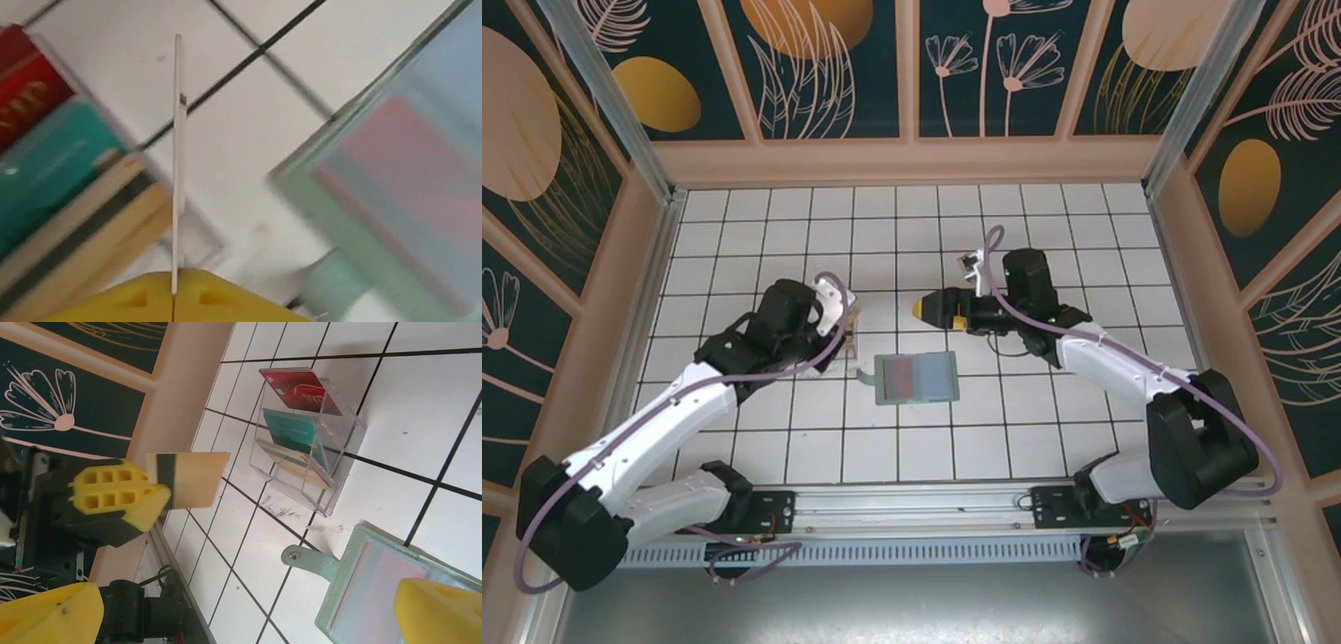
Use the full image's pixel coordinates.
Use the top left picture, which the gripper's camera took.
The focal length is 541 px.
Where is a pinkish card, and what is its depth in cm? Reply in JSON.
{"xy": [428, 194], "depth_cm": 24.0}
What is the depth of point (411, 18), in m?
0.272
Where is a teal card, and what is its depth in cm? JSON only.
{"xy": [11, 194], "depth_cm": 21.5}
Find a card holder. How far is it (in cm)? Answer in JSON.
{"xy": [472, 167], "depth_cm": 24.1}
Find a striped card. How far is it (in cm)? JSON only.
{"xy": [71, 250], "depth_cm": 21.7}
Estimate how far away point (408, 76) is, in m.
0.262
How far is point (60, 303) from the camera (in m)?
0.230
